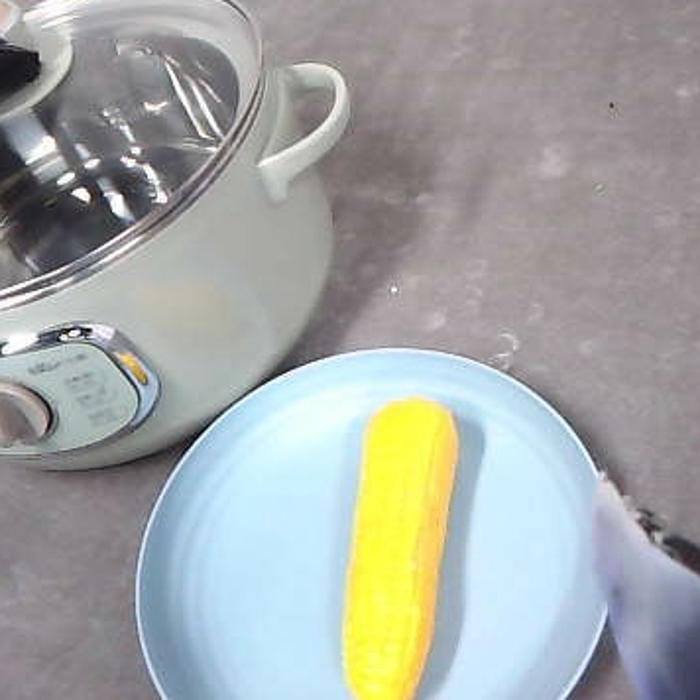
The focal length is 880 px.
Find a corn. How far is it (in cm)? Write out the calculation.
Position in the image: (409, 437)
Edges: (352, 551), (440, 563)
Apparent size = √((440 - 352)² + (563 - 551)²) = 89 px
Real size ≈ 3.5 cm
Depth = focal length × real size / apparent size = 880 × 3.5 / 89 = 34.6 cm
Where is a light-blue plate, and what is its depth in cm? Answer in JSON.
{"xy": [248, 531], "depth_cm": 40.8}
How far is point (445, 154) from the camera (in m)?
0.537
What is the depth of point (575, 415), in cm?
40.0
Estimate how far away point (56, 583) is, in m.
0.429
